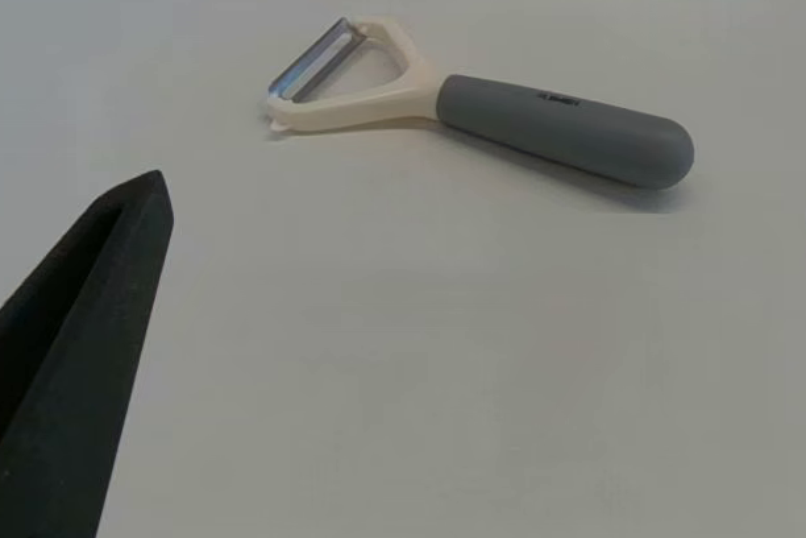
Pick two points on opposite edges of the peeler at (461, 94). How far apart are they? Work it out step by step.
Physical span ≈ 14.2 cm
Edge pixels: (289, 66), (686, 131)
Apparent span = √((686 - 289)² + (131 - 66)²) = 402 px
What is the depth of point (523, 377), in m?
0.219
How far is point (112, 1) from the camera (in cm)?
36.6
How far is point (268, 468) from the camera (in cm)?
20.0
